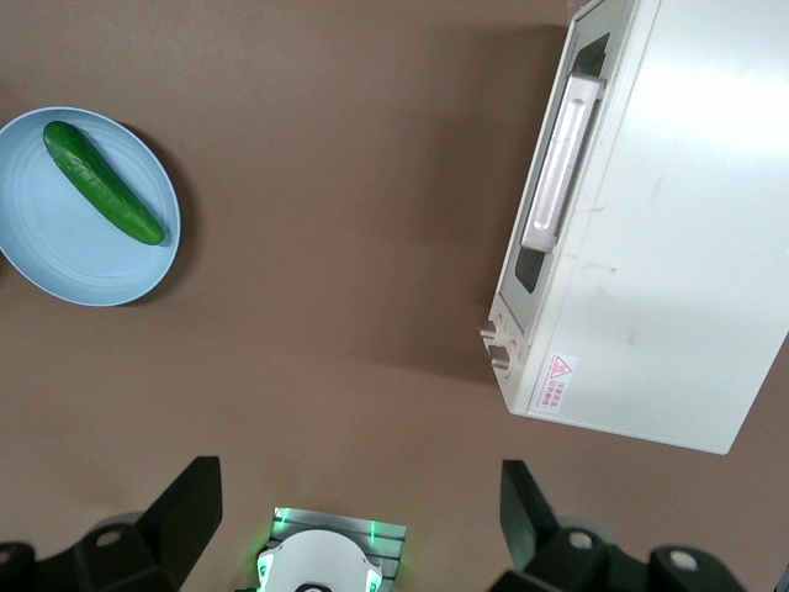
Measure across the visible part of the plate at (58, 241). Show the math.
Physical span ≈ 22.7 cm
Edges: (89, 111), (89, 305)
Apparent span = 305 − 111 = 194 px
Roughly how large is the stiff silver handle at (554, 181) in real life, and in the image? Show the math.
Physical span ≈ 13.4 cm
Edges: (533, 250), (587, 75)
Apparent span = √((587 − 533)² + (250 − 75)²) = 183 px
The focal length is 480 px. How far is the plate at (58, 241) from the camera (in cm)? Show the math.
Distance from the camera = focal length × physical span / apparent span = 480 × 22.7 / 194 = 56.2 cm
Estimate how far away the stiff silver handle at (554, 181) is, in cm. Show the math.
Distance from the camera = focal length × physical span / apparent span = 480 × 13.4 / 183 = 35.1 cm
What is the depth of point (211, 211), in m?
0.565
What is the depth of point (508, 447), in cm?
66.6
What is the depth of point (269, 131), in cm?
53.7
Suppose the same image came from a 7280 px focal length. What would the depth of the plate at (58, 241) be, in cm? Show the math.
Distance from the camera = focal length × physical span / apparent span = 7280 × 22.7 / 194 = 851.8 cm
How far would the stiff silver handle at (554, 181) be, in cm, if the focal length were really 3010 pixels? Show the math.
Distance from the camera = focal length × physical span / apparent span = 3010 × 13.4 / 183 = 220.4 cm
